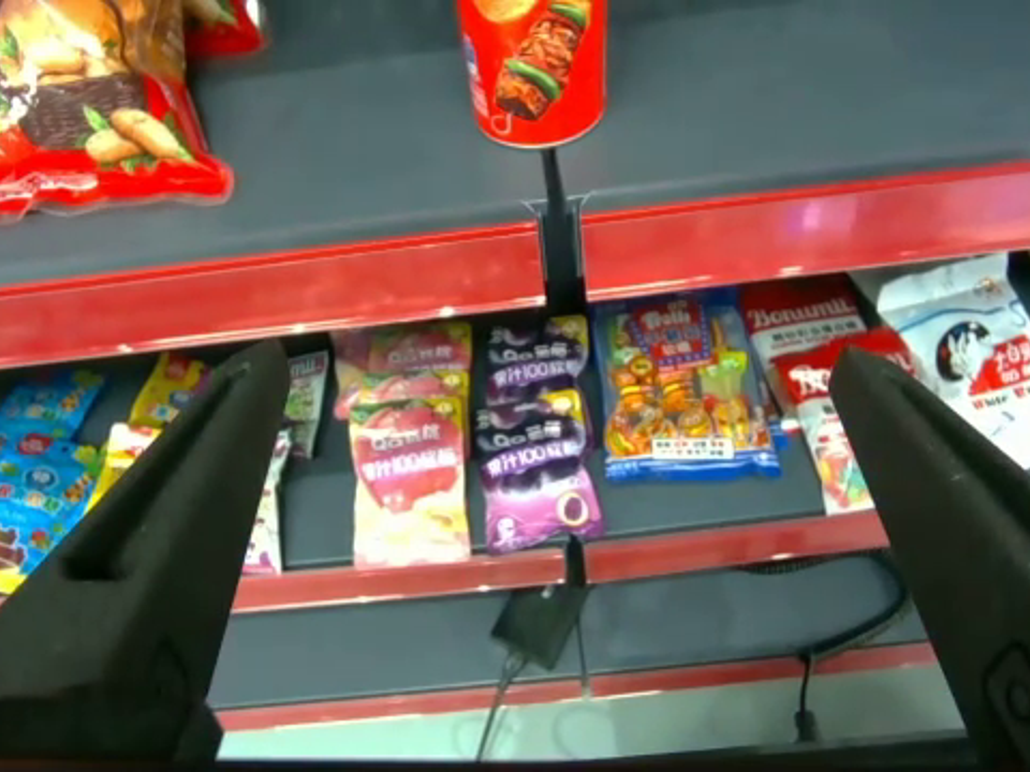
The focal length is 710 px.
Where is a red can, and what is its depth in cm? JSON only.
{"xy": [535, 41], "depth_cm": 29.4}
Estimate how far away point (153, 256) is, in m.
0.326
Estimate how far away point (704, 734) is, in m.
0.989
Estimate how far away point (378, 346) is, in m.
0.772
